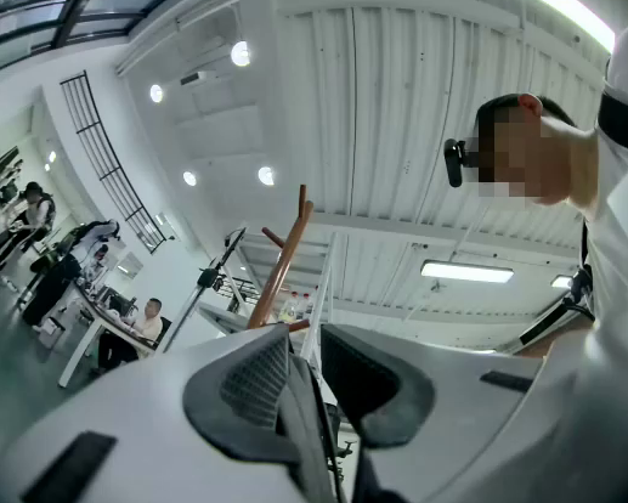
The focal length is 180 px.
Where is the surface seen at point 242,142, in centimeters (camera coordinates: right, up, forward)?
(-81.7, 123.7, 179.8)

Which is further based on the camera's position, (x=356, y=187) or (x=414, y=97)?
(x=356, y=187)

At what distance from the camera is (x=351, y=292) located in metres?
3.23

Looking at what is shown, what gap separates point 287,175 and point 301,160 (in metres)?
0.25

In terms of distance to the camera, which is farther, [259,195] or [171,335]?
[259,195]

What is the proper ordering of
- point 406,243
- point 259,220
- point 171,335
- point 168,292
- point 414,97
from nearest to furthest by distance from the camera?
point 171,335, point 414,97, point 406,243, point 259,220, point 168,292

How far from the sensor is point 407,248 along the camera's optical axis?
85.48 inches

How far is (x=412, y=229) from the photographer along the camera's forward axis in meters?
1.80

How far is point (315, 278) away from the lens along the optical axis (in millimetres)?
1147

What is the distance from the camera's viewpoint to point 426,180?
149.2 cm

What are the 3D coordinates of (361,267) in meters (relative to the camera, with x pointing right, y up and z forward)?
(0.700, -0.247, 2.672)

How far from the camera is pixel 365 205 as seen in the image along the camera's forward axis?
6.184 ft

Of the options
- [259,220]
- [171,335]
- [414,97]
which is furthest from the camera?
[259,220]

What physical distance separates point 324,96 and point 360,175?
773 mm

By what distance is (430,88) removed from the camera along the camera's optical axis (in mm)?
930

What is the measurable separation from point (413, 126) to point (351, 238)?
1.41 meters

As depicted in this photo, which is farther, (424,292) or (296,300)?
(424,292)

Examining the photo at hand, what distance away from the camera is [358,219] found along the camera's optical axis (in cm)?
194.7

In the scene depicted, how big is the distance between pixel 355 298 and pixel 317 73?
10.889 feet

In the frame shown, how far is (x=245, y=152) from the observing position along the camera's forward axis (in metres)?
1.88

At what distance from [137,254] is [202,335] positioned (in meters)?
3.15

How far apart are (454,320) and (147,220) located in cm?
818.2

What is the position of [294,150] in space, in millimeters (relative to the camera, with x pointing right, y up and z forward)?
(-182, 963, 1581)
